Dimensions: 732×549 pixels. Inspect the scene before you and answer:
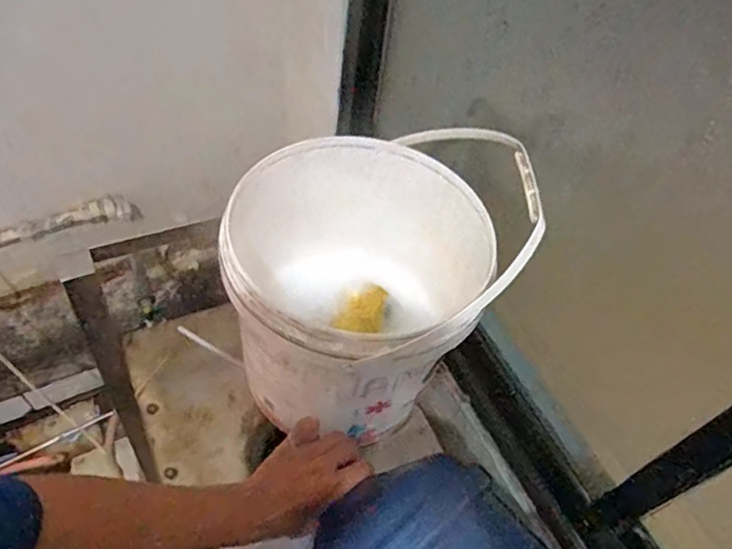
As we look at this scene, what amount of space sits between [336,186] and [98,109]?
1.706ft

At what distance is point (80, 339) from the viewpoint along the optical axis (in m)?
1.369

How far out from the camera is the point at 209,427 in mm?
829

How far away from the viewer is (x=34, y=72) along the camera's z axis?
2.964 feet

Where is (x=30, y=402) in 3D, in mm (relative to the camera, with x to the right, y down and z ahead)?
(-831, 317, 1430)

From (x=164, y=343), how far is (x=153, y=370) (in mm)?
47

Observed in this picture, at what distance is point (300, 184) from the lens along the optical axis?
78.5 cm

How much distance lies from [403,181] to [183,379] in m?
0.432

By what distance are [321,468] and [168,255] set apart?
836 millimetres

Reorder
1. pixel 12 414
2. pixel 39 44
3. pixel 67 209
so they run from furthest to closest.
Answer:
pixel 12 414 → pixel 67 209 → pixel 39 44

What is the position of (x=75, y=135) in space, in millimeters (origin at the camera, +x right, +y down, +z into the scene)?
(-516, -247, 1028)

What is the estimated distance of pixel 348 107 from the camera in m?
0.982

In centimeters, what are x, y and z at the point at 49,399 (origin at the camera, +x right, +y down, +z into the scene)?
(-79.6, 31.4, 145.4)

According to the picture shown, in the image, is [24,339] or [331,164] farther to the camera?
[24,339]

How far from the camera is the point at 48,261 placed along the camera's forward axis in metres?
1.177

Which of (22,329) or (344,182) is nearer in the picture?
(344,182)

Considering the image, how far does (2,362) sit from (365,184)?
3.334 ft

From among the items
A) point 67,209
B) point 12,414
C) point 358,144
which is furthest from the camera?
point 12,414

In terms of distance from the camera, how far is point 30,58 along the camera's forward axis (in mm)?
881

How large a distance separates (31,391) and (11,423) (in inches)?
4.32

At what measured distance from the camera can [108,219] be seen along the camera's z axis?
1.161m

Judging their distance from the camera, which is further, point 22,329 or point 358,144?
point 22,329

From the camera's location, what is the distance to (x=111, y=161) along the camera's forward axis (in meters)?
1.109
